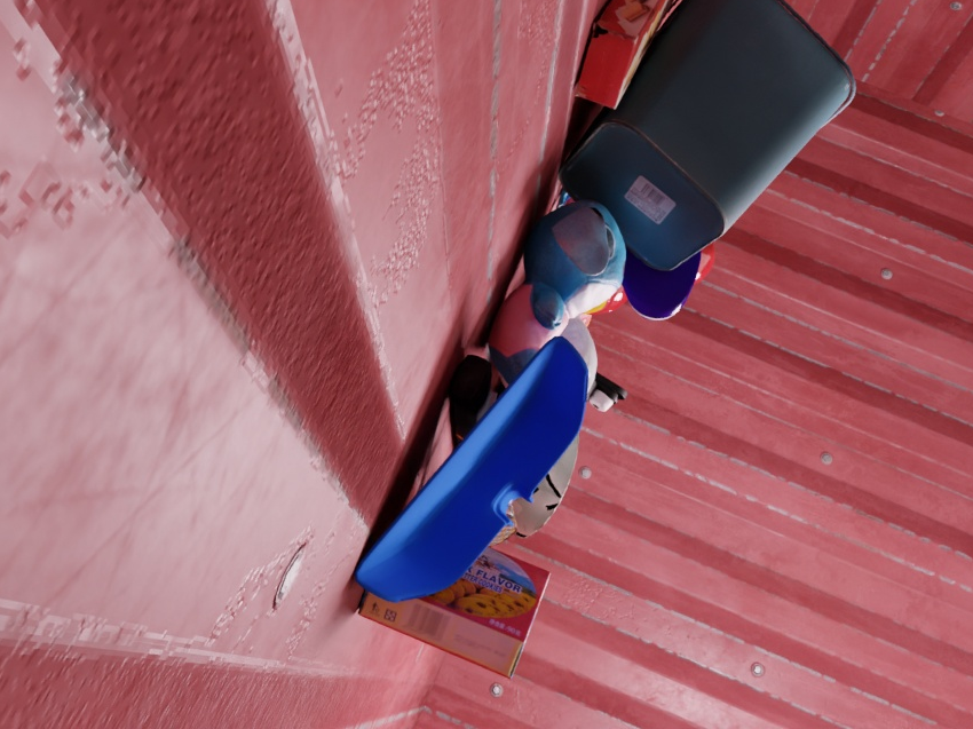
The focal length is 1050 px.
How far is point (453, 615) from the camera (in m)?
0.927
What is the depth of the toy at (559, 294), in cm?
100.4
